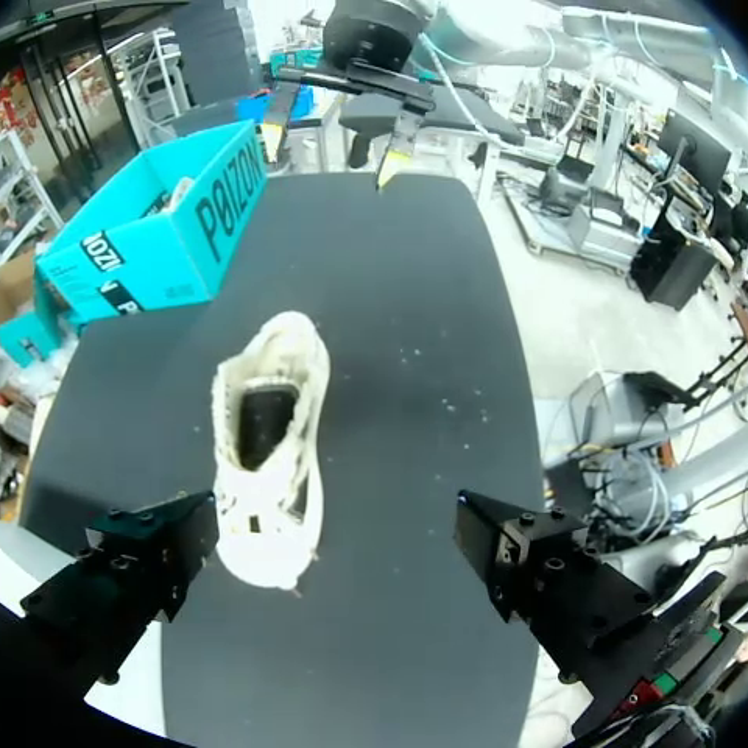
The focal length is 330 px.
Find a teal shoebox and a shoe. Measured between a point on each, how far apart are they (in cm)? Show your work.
Teal shoebox: pixel (127, 257), depth ≈ 35.1 cm
Shoe: pixel (268, 390), depth ≈ 27.1 cm
Offset in the image plane ≈ 27.9 cm
Depth offset = 35.1 − 27.1 = 8.0 cm
Total distance = √(offset in the image plane² + depth offset²) = √(27.9² + 8.0²) = 29.0 cm
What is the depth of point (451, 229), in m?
0.49
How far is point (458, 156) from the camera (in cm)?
192.3
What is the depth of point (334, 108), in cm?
108.5
